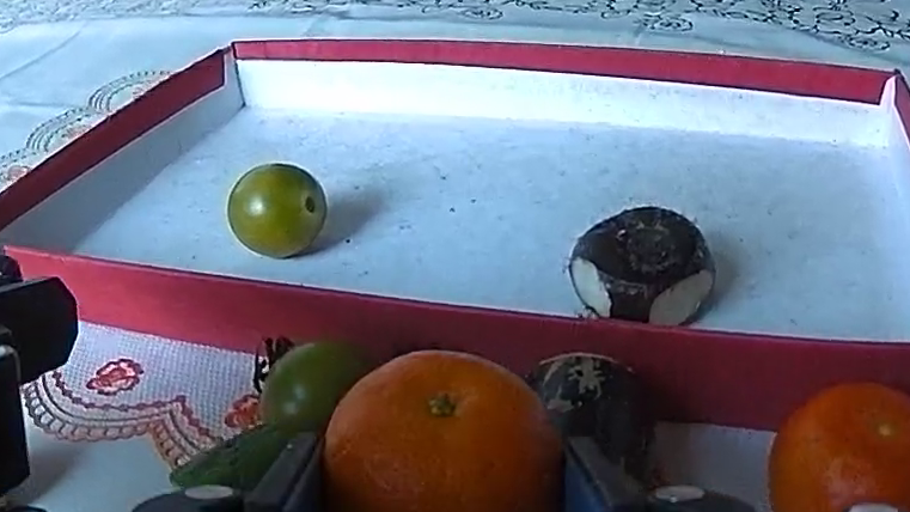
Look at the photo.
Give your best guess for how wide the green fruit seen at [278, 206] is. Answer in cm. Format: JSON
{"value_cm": 3.3}
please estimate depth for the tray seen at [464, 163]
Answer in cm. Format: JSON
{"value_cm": 36.4}
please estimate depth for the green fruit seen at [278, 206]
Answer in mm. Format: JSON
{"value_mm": 297}
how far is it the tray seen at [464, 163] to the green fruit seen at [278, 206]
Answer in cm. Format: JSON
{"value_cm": 9.5}
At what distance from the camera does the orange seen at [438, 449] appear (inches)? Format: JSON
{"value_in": 4.9}
